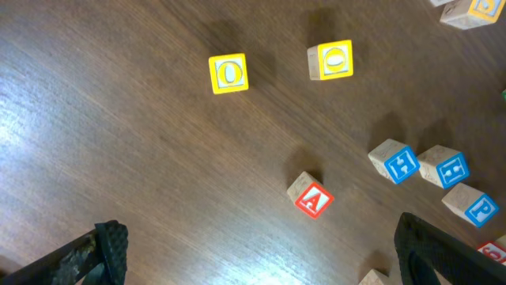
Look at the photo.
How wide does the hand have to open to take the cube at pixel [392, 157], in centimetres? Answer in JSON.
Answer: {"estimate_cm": 3.7}
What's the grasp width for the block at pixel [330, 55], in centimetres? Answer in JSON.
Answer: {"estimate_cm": 3.8}
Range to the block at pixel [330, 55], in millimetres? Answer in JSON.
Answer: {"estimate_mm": 220}
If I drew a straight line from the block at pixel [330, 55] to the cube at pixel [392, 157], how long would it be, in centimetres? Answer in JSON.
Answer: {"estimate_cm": 11.8}
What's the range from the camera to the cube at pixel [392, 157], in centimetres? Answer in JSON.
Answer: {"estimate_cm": 25.0}
